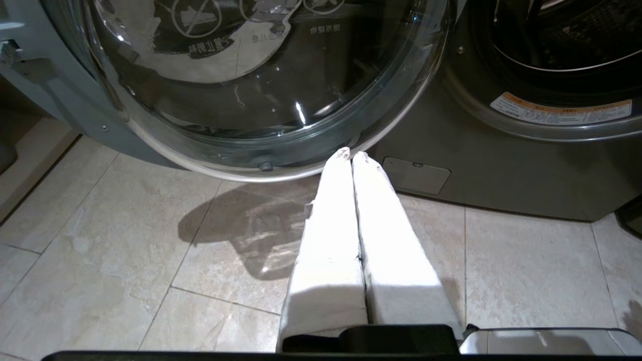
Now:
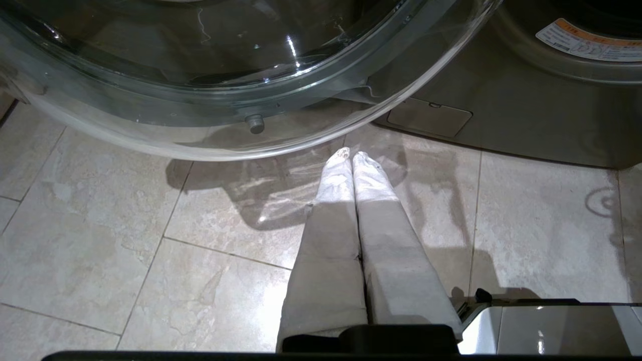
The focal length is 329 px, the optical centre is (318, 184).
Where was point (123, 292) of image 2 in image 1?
[126, 341]
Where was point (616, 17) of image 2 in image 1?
[547, 91]
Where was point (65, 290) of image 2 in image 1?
[69, 339]
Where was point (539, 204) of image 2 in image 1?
[524, 255]
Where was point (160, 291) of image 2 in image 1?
[163, 340]
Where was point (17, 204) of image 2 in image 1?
[37, 256]
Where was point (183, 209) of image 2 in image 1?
[192, 260]
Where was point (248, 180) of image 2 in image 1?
[253, 234]
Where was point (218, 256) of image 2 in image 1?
[222, 305]
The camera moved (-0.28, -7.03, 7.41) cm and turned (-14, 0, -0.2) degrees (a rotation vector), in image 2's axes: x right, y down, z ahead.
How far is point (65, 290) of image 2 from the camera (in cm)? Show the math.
Match in image 1: (69, 339)
Lens distortion: small
Corrected for the turn = (69, 339) rotated by (14, 0, 0.2) degrees = (88, 249)
Parallax in y = 249 - 290 = -41 px
Pixels from centre = 249 - 184 = 65 px
Depth = (focal length × move down - pixels from centre × move ahead) / parallax = (329 × (-7.03) - 65 × 7.41) / (-41) = (-2312.87 - 481.65) / (-41) = -2794.52 / (-41) = 68.2 cm
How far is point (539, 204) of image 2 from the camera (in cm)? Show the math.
Match in image 1: (524, 255)
Lens distortion: small
Corrected for the turn = (524, 255) rotated by (14, 0, 0.2) degrees = (519, 174)
Parallax in y = 174 - 204 = -30 px
Pixels from centre = 174 - 184 = -10 px
Depth = (focal length × move down - pixels from centre × move ahead) / parallax = (329 × (-7.03) - (-10) × 7.41) / (-30) = (-2312.87 - (-74.1)) / (-30) = -2238.77 / (-30) = 74.6 cm
